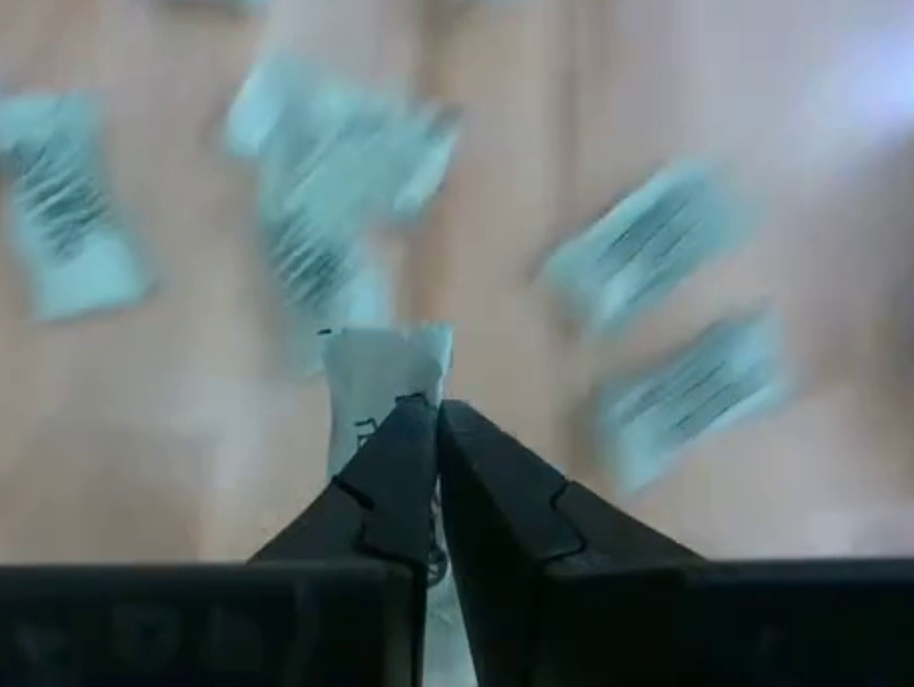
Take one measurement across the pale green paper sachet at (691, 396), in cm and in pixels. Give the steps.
Physical size: about 2.2 cm
Endpoints: (670, 358), (713, 433)
Size in pixels = sqrt((713 - 670)^2 + (433 - 358)^2) = 86 px
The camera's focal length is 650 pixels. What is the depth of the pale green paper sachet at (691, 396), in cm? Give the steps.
Distance = focal length * physical size / size in pixels = 650 * 2.2 / 86 = 16.6 cm
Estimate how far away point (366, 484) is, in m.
0.075
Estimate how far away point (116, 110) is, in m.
0.171
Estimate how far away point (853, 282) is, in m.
0.192
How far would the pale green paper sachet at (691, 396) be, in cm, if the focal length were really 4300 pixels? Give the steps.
Distance = focal length * physical size / size in pixels = 4300 * 2.2 / 86 = 110.0 cm
